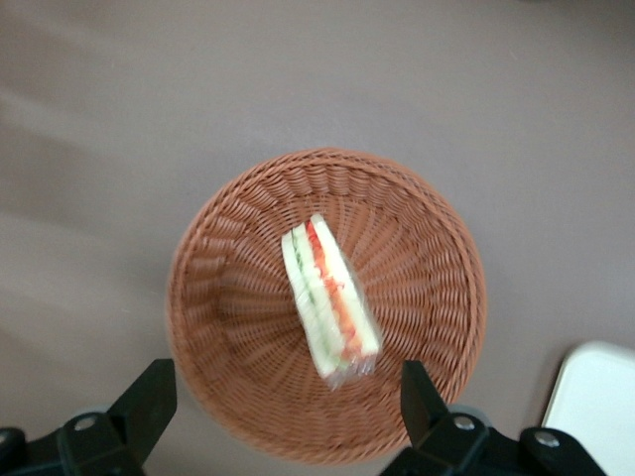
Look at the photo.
Operator: narrower than 30 millimetres, the sandwich? (Y/N)
Robot: N
Operator: Which one's further back, the basket or the sandwich?
Robot: The basket
